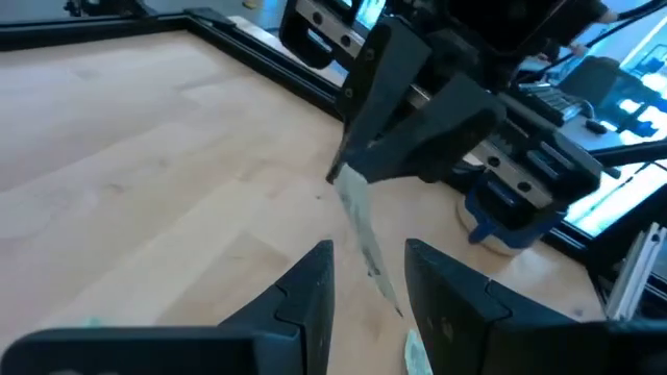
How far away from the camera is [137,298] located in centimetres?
21.4

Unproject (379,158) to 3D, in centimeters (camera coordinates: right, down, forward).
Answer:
(1.7, -1.3, 13.4)

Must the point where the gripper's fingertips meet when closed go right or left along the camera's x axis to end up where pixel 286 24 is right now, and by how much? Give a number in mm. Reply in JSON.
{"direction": "left", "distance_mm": 39}

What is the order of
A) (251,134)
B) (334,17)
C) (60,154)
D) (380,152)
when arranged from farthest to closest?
(251,134) > (60,154) > (334,17) > (380,152)

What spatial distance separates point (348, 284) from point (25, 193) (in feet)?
0.817

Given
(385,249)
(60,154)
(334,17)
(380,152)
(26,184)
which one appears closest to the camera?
(380,152)

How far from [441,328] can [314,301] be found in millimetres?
33

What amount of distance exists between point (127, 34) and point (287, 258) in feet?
1.265

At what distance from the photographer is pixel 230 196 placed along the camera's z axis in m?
0.312

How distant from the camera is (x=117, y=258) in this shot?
227mm

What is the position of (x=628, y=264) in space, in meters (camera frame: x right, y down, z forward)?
(0.383, 0.095, 0.437)

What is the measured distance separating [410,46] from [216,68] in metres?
0.404

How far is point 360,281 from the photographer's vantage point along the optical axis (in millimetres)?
301

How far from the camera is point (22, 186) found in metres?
0.236

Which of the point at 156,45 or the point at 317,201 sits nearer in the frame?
the point at 317,201

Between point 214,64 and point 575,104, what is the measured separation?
1007 mm

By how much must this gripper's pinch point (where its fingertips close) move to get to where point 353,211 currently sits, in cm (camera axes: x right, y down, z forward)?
(-0.3, -1.1, 2.2)

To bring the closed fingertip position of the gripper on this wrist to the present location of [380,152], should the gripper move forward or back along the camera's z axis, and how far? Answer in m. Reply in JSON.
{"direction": "forward", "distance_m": 0.026}

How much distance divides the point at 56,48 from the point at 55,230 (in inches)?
10.16

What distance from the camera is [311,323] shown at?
2.53 inches

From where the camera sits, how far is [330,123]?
49.7 centimetres

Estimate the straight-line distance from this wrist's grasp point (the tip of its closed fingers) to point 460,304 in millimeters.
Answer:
43

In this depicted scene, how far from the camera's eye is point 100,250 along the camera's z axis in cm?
22.7

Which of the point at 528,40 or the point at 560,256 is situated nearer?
the point at 528,40

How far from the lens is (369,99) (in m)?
0.142

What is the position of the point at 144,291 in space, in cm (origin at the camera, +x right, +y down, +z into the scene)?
(-12.6, 6.5, 21.9)
